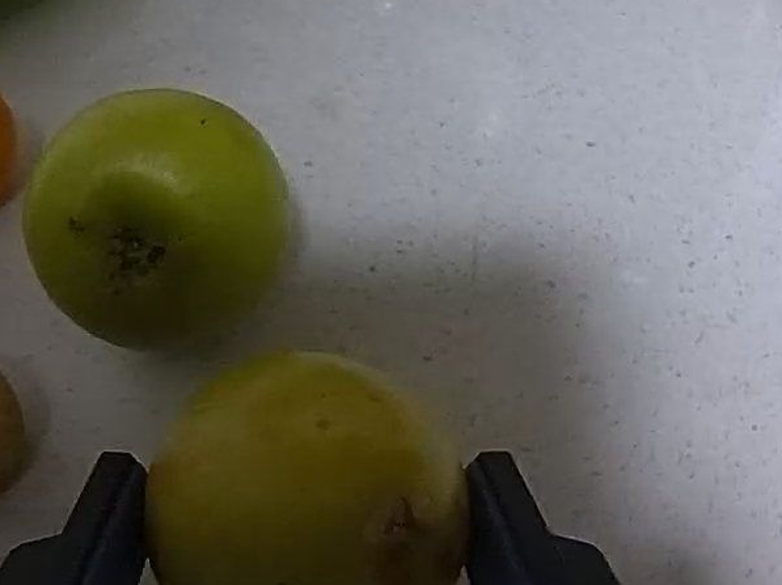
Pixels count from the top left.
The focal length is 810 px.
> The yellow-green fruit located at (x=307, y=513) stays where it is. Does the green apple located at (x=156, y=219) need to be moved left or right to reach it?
right
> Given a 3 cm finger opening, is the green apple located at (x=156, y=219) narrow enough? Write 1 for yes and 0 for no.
0
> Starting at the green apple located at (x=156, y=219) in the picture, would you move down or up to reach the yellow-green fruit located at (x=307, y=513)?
down
